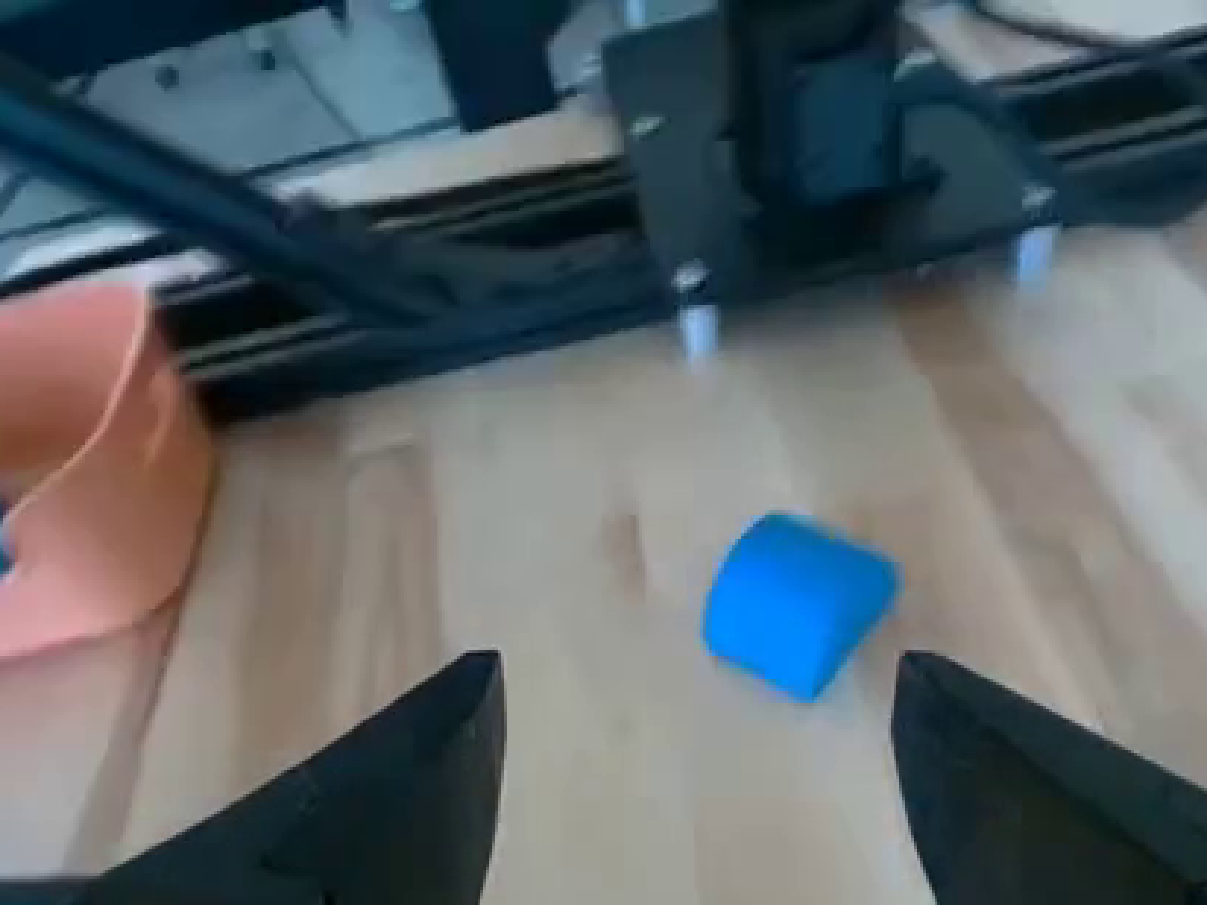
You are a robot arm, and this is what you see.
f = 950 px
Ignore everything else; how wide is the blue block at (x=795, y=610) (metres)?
Close to 0.036 metres.
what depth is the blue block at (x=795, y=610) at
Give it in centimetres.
I'd estimate 21.1 centimetres.
